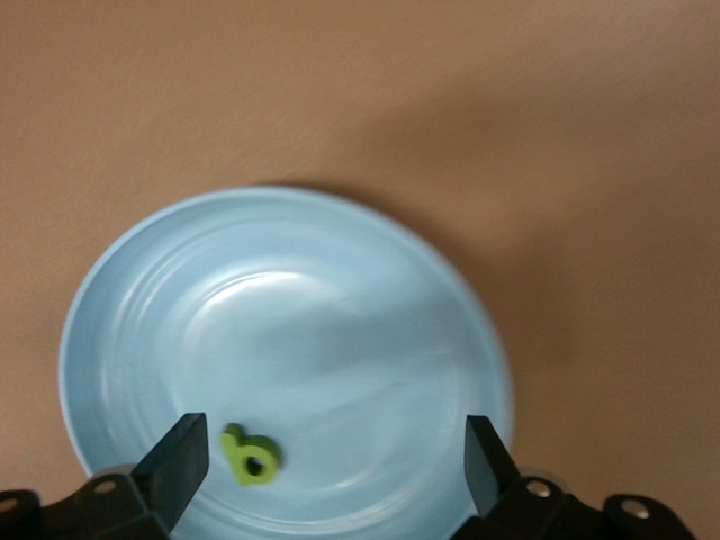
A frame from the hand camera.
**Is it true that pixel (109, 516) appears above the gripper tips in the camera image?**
No.

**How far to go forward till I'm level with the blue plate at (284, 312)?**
1.6 inches or so.

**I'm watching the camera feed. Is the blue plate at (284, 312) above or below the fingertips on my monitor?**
The blue plate at (284, 312) appears above the fingertips in the picture.

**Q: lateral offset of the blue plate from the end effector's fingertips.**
1.0 inches to the left, more or less.

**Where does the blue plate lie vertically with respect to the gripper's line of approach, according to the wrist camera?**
A correction of 1.6 inches up.

